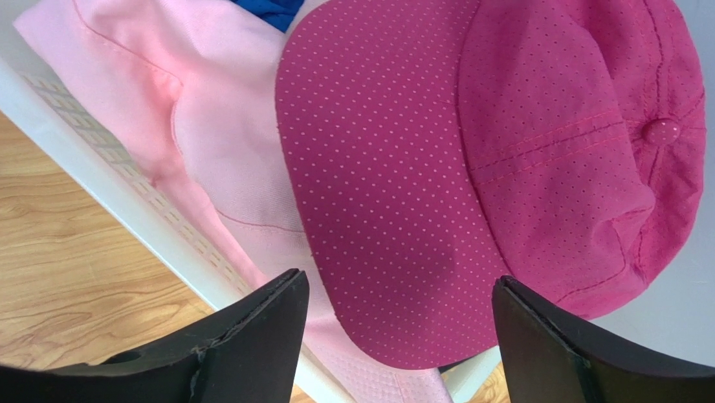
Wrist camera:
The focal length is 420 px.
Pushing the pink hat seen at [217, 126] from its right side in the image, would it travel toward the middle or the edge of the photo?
The edge

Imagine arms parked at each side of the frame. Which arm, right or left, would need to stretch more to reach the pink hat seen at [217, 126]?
Right

